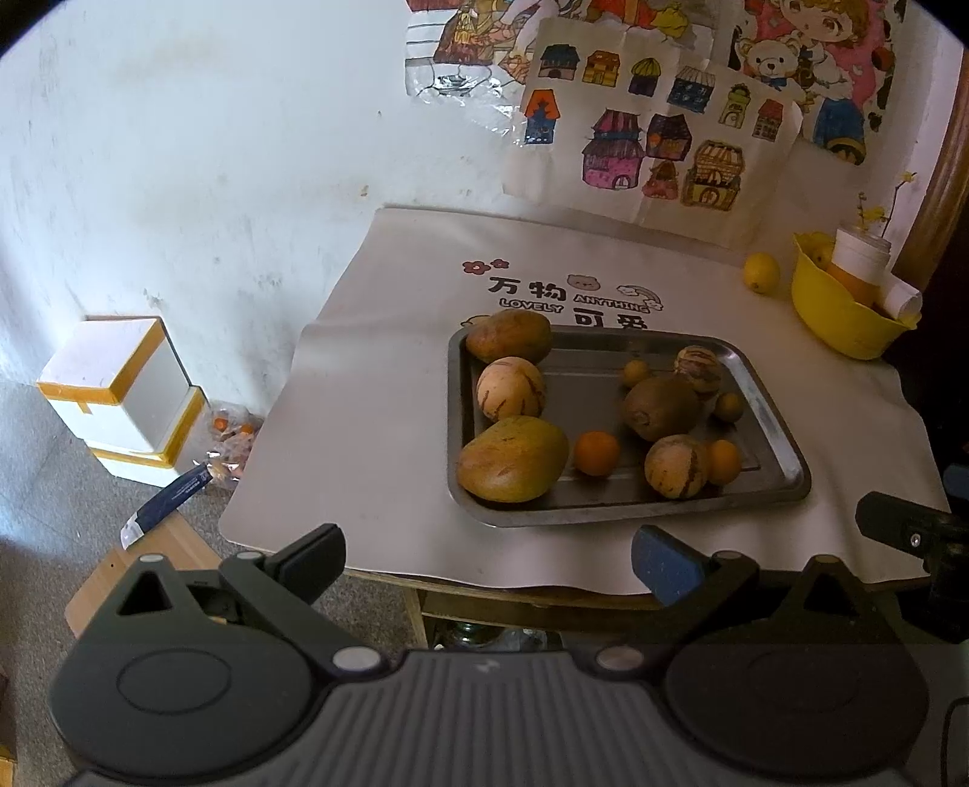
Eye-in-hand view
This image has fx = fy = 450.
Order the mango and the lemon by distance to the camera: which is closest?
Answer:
mango
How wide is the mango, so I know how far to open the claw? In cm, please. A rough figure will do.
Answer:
7
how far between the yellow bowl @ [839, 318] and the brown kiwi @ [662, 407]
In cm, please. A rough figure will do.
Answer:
34
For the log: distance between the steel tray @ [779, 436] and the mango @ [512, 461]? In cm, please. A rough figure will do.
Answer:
26
